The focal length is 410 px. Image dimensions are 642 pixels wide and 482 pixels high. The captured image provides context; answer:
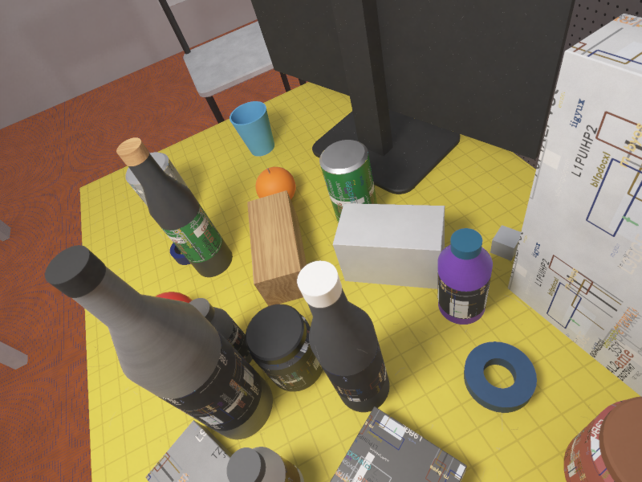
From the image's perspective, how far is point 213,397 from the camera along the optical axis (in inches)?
14.69

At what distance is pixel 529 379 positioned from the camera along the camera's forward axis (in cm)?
41.8

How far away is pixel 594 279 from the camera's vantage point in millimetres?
367

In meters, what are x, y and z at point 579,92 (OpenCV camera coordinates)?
(0.177, -0.101, 0.278)

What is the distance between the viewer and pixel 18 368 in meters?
1.538

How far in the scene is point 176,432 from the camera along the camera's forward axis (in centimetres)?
48.8

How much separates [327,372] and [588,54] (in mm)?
313

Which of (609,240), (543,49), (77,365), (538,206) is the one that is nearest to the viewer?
(609,240)

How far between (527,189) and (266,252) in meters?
0.385

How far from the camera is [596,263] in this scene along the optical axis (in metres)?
0.353

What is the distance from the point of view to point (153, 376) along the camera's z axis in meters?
0.320

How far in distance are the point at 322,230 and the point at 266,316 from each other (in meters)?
0.218

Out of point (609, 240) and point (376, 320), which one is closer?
point (609, 240)

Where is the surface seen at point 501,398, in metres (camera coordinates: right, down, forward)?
(0.183, 0.159, 0.414)

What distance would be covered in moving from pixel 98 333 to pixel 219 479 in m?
0.315

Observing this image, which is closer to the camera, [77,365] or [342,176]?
[342,176]

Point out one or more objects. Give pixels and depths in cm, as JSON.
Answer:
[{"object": "bottle", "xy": [464, 277], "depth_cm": 41.7}, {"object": "monitor", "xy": [424, 73], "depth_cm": 54.1}, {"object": "box", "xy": [193, 459], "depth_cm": 43.5}]

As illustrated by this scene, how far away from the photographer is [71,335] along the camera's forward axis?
1.576 m
